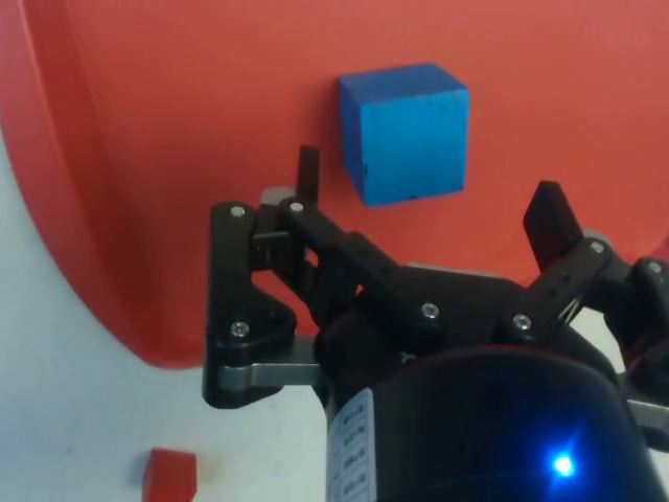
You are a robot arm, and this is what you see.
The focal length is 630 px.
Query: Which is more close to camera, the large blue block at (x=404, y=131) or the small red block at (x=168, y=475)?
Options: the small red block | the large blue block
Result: the large blue block
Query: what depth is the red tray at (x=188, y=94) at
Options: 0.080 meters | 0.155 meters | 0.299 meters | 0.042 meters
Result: 0.299 meters
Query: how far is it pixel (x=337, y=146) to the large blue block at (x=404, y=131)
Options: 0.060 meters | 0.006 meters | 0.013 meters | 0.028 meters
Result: 0.060 meters
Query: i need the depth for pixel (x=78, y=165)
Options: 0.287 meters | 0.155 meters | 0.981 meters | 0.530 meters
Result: 0.287 meters
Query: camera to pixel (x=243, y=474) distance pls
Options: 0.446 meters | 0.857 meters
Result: 0.446 meters
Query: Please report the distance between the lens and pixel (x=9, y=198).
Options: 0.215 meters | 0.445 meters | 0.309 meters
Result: 0.309 meters
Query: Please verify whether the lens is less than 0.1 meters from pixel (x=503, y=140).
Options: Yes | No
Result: No
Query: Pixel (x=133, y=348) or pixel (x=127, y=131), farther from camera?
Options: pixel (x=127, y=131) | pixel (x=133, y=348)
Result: pixel (x=133, y=348)
